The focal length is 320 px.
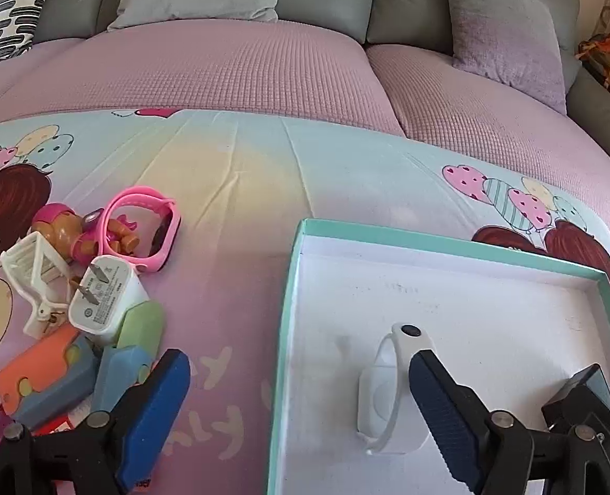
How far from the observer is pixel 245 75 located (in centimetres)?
39.3

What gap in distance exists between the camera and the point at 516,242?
0.25 m

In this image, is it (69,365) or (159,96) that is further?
(159,96)

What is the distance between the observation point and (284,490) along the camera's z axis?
12.0 cm

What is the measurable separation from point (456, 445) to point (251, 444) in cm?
10.4

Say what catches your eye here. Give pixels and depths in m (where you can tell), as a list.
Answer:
- white charger (106, 298): 0.132 m
- bedsheet (235, 200): 0.229 m
- pink watch (146, 233): 0.196 m
- white clip (33, 274): 0.122 m
- teal-rimmed tray (295, 305)
- white watch (382, 395): 0.144 m

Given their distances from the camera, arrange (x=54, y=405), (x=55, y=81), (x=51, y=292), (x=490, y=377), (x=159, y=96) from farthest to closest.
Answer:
(x=55, y=81)
(x=159, y=96)
(x=490, y=377)
(x=51, y=292)
(x=54, y=405)

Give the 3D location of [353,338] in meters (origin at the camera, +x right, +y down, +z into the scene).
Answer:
(0.027, 0.051, 0.175)

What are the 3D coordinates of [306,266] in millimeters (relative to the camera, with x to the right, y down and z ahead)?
(1, 12, 200)

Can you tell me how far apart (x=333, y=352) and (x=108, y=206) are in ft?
0.50

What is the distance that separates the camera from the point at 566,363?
0.18 m

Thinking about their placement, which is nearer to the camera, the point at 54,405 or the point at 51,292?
the point at 54,405

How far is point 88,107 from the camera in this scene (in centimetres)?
32.7

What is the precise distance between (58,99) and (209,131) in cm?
30.3

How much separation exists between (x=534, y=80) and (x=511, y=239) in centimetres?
68.8

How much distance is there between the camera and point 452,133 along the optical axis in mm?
405

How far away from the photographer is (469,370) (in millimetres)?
169

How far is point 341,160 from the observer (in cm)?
27.7
